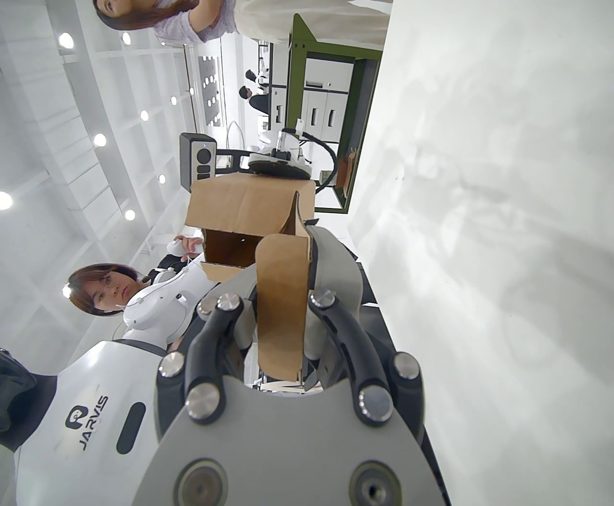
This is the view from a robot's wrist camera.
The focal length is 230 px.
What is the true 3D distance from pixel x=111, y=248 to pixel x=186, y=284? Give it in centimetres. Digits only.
504
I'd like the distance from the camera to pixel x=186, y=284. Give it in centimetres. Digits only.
56
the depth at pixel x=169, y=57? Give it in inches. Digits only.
210
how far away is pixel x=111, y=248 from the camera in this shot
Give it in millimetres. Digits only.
4284
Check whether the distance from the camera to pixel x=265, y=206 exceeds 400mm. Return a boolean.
False
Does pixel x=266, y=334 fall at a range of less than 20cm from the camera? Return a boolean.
True
